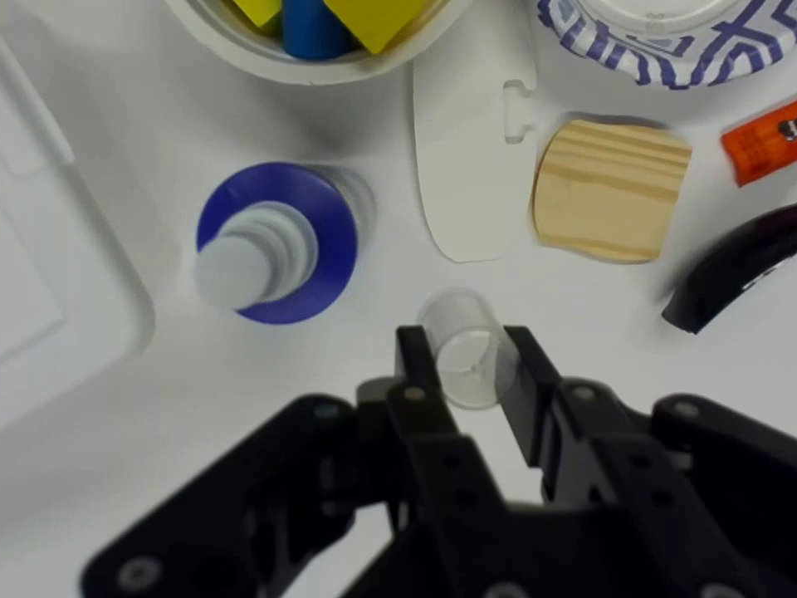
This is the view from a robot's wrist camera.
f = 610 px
Looking from the bottom of the picture upward, is the cap located at (469, 357) seen earlier than the blue bottle located at (334, 249)? -> Yes.
If this photo were printed on thin paper, held up to a light and viewed from the back, on which side would the block located at (608, 191) be: left or right? -> Left.
Trimming the image upward from its lower edge, which of the cap located at (469, 357) or the block located at (608, 191) is the first to be trimmed off? -> The cap.
Of the block located at (608, 191) or the blue bottle located at (334, 249), which one would someone be wrong to call the one on the left in this photo? -> The block.
With +z pointing forward from the camera, does the blue bottle located at (334, 249) have the lesser z coordinate compared with the block located at (608, 191)? -> Yes.
